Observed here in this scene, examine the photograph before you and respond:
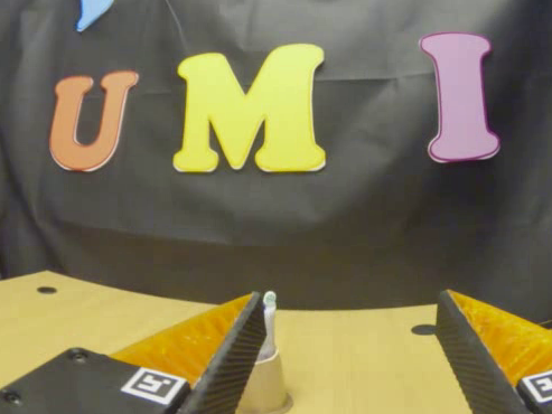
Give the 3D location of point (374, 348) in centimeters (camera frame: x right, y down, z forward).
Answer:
(15.5, 29.2, 57.6)

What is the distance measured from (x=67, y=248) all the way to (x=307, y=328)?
26.66 inches

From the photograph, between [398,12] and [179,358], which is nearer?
[179,358]

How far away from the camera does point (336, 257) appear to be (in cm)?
72.8

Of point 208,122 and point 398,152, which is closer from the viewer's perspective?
point 398,152

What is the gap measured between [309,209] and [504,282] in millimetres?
461

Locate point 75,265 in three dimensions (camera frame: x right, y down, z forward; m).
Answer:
(-0.564, 0.212, 0.878)

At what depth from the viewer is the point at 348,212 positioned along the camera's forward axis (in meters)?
0.698

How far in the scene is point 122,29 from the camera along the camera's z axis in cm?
83.8

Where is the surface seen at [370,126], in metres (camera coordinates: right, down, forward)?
(0.184, -0.177, 0.671)

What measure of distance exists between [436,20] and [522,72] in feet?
0.780

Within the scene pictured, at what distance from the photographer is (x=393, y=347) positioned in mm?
568

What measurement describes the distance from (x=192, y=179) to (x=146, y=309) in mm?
355

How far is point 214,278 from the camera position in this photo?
788 mm

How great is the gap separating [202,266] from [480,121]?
0.688m

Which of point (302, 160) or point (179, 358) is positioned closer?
point (179, 358)

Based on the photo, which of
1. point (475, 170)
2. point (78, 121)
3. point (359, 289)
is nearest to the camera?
point (475, 170)

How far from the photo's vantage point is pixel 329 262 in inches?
28.87

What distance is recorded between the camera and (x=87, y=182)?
33.26 inches

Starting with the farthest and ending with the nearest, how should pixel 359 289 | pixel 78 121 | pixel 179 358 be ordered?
pixel 78 121
pixel 359 289
pixel 179 358

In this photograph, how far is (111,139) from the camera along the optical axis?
2.721 feet

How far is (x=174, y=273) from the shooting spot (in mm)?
807

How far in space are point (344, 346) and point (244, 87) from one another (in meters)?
0.625
